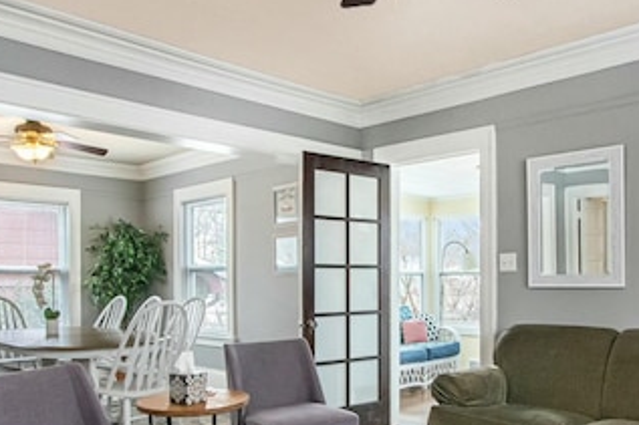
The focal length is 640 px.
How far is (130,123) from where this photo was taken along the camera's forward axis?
3965 mm

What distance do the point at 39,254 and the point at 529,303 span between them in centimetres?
533

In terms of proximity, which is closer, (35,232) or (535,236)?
(535,236)

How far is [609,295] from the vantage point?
3.71 meters

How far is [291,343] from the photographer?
3778mm

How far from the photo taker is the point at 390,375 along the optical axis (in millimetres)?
5059

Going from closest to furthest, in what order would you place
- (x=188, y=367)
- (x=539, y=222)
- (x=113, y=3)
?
(x=188, y=367)
(x=113, y=3)
(x=539, y=222)

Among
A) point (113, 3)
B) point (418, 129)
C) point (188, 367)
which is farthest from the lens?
point (418, 129)

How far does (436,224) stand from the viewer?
28.7 ft

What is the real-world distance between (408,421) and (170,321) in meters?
2.17

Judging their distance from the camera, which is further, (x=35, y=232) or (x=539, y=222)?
(x=35, y=232)

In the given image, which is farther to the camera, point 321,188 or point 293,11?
point 321,188

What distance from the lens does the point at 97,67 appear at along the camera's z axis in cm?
387

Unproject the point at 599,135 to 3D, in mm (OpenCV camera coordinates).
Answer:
(1714, -458, 3856)

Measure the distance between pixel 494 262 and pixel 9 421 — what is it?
3.10 metres

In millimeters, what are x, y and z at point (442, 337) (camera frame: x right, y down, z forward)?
(1515, 1540, 7578)

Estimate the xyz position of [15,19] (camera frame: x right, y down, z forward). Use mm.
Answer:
(-1551, -971, 3516)

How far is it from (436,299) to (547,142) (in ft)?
15.4

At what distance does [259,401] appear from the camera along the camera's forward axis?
352cm

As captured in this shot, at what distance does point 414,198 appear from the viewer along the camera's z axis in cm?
852

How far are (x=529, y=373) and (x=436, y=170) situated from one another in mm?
3618

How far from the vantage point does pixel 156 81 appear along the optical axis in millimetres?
4127

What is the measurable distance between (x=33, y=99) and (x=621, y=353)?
343 centimetres
